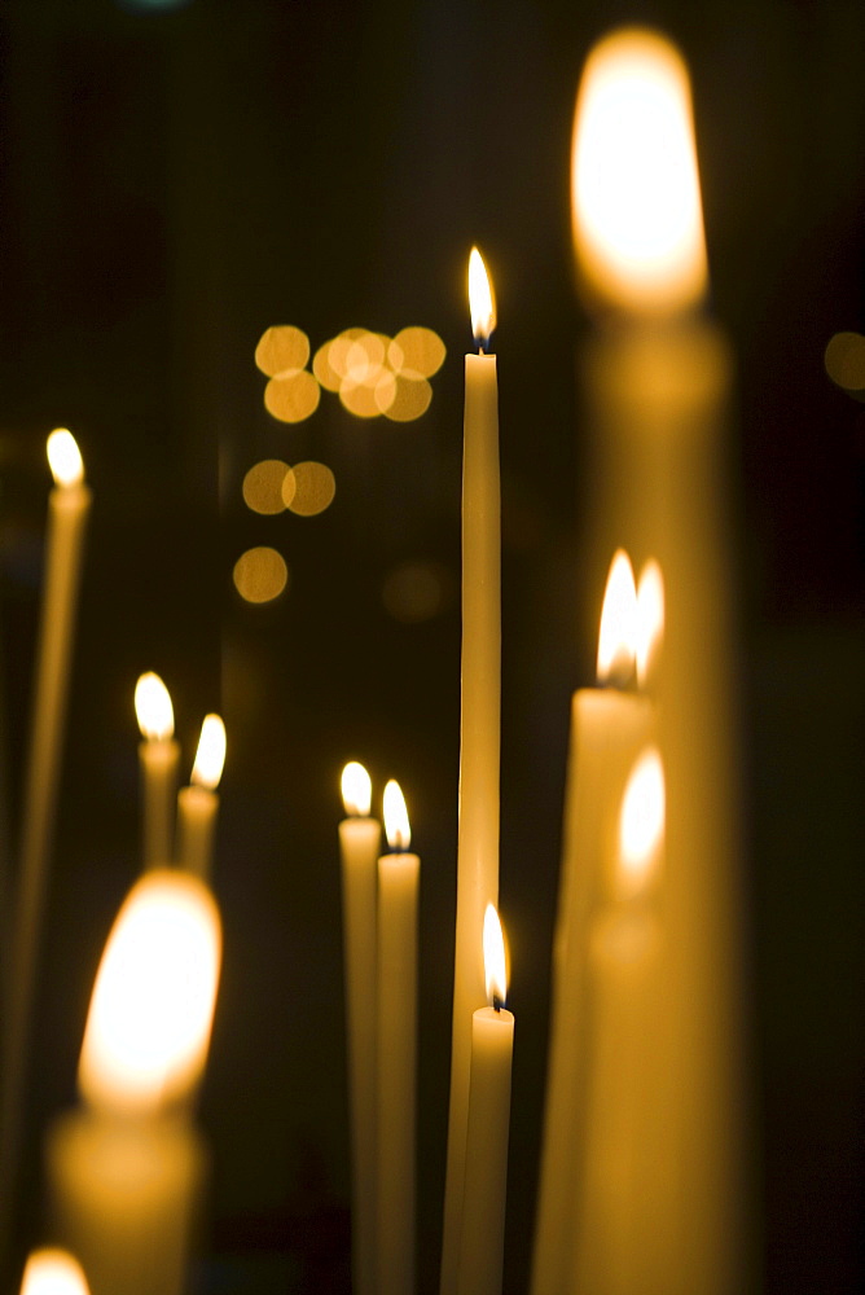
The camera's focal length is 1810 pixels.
Q: Estimate the distance between the camera and the candle at [156, 767].
A) 30 cm
B) 42 cm
A: B
Q: Estimate the distance between the camera and point [631, 765].
A) 44 cm
B) 21 cm
C) 30 cm
D) 14 cm
A: C
Q: Estimate the distance between the camera and point [706, 398].
A) 21 cm
B) 33 cm
A: B
Q: Estimate the distance between the camera and point [118, 966].
A) 52 cm
B) 19 cm
C) 37 cm
D) 26 cm
A: D
Q: Estimate the distance between the camera and point [629, 474].
A) 19 cm
B) 33 cm
C) 6 cm
D) 10 cm
A: B
